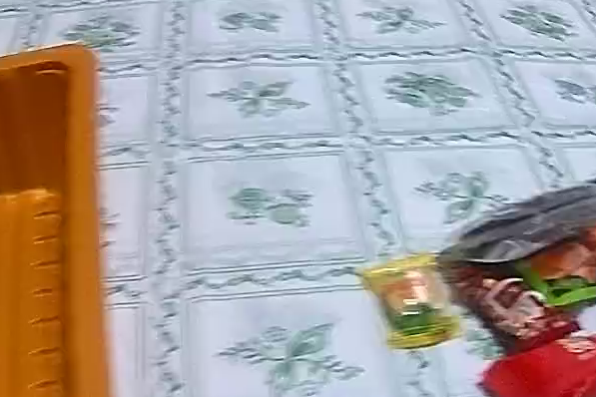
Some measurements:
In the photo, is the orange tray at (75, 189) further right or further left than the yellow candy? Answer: Left.
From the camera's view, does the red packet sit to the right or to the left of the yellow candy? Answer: Right.
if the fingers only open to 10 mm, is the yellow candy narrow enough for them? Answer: No.
